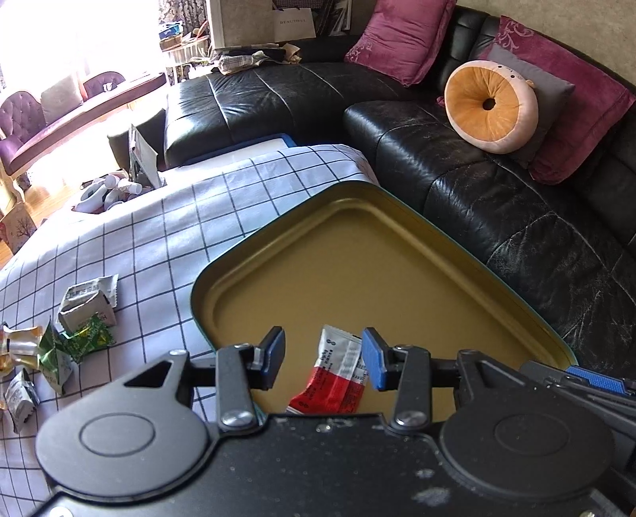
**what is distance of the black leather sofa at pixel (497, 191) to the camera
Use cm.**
70.7

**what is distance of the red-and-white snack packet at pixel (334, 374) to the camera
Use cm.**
19.9

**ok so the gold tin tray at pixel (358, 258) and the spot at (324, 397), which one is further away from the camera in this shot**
gold tin tray at pixel (358, 258)

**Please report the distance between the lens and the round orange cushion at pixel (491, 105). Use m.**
0.802

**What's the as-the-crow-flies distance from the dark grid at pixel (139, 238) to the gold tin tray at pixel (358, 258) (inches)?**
9.2

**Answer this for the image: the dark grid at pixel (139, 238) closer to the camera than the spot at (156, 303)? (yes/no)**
No

